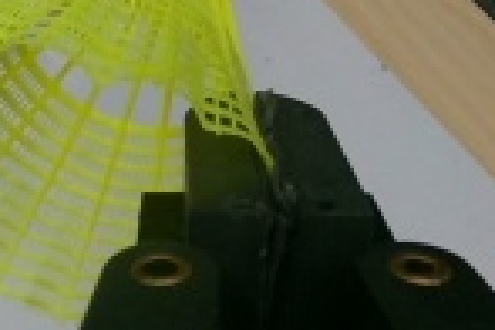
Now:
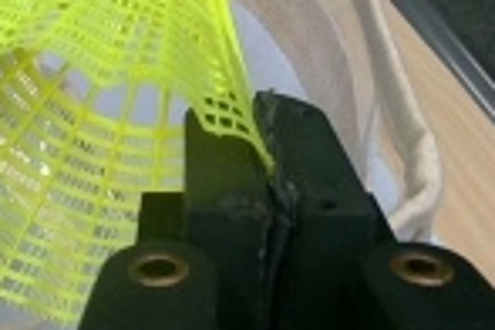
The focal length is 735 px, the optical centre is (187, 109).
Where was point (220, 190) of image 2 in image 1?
on the gripper
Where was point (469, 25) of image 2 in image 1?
out of view
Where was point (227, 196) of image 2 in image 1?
on the gripper
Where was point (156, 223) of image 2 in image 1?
on the gripper
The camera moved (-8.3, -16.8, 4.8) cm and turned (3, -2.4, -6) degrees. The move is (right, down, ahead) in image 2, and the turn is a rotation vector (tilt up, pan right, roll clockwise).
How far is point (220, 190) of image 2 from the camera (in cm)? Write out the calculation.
Match in image 1: it moves with the camera, so can't triangulate
Depth ≈ 8.3 cm
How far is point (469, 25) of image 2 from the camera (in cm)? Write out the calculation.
Match in image 1: out of view, so can't triangulate
Depth ≈ 134.6 cm
